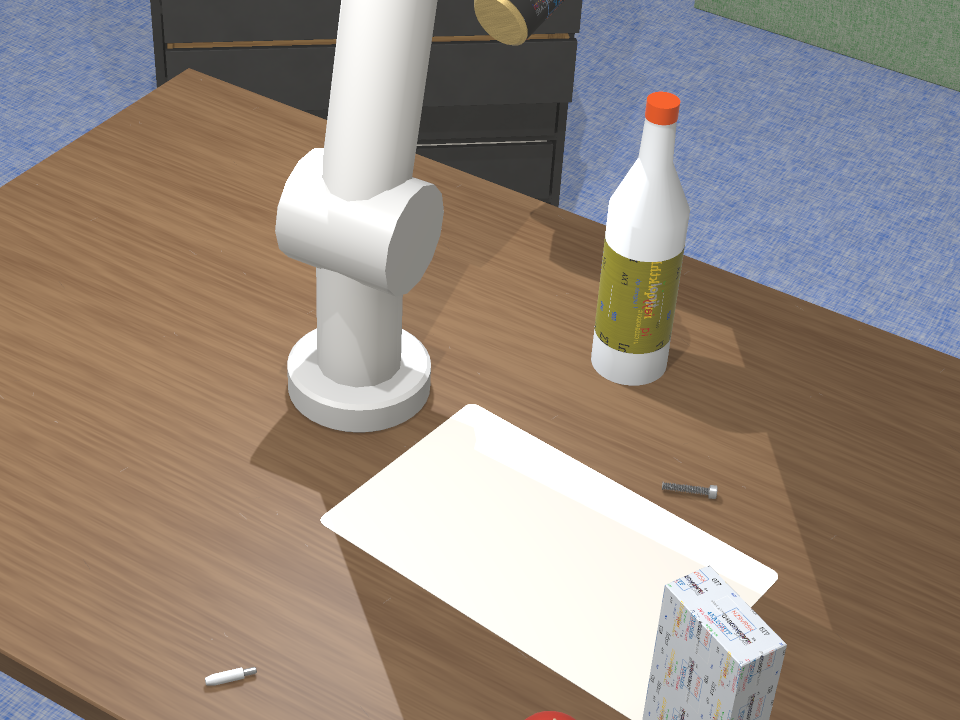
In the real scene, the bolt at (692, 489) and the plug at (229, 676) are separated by 0.5 m, point to point.
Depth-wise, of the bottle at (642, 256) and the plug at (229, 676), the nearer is the plug.
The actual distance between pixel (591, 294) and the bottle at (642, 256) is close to 0.2 m.
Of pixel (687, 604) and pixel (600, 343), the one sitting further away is pixel (600, 343).
